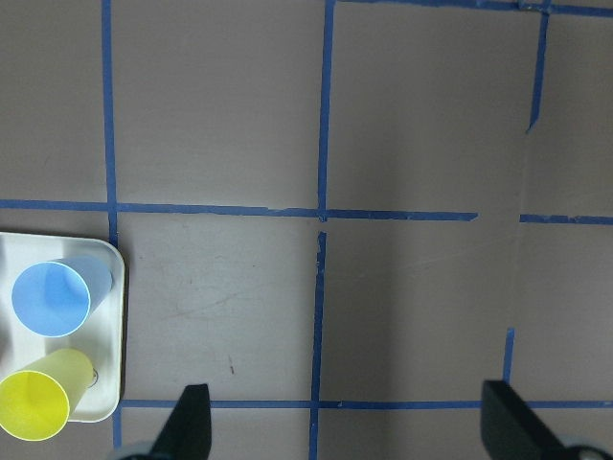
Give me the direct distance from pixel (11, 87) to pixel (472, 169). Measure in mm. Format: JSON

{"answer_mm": 525}

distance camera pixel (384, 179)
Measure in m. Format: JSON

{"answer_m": 0.518}

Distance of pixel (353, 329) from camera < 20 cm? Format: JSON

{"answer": false}

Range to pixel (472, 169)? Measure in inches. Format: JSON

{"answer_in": 20.5}

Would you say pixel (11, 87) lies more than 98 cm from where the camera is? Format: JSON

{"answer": false}

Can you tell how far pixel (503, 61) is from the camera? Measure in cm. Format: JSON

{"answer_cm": 50.6}

